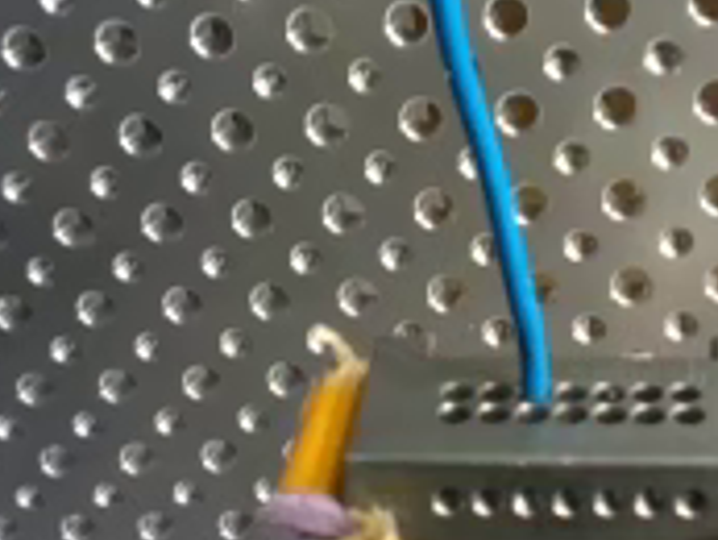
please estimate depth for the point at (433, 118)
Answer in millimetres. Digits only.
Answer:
260
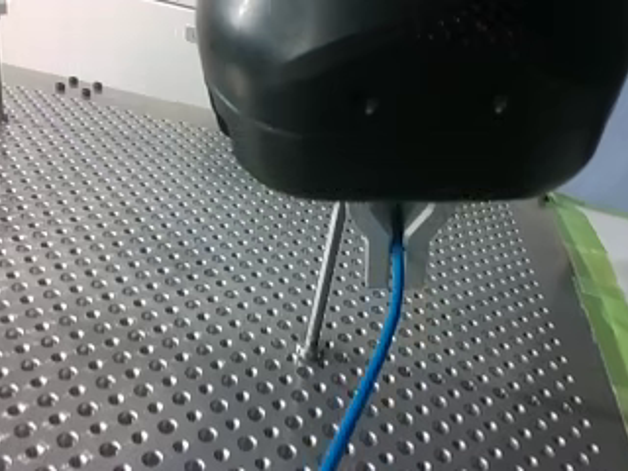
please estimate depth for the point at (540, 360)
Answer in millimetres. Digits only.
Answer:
397
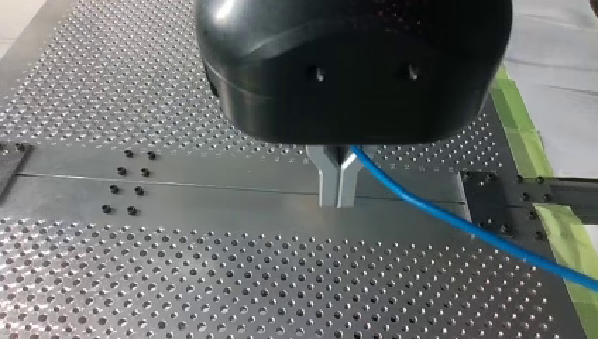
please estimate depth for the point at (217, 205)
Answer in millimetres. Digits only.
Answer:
532
